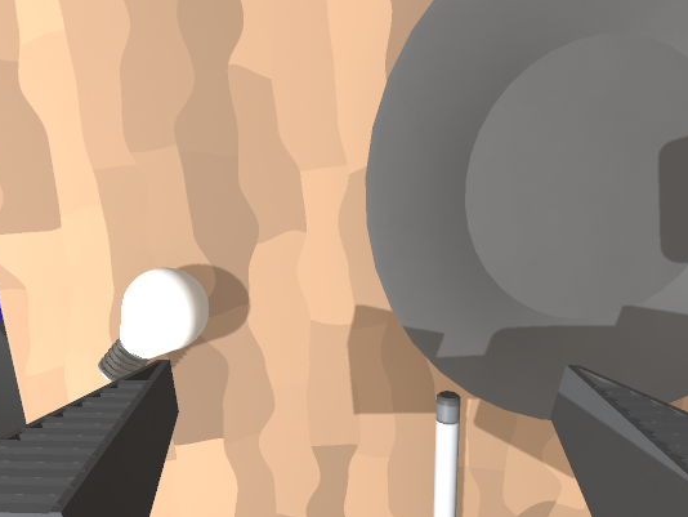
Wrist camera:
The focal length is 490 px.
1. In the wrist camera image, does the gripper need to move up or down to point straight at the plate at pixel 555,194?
up
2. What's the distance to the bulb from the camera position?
16 cm
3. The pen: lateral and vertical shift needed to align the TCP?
right: 4 cm / down: 9 cm
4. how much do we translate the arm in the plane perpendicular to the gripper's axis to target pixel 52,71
left: 10 cm / up: 6 cm
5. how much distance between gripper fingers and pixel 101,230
12 cm
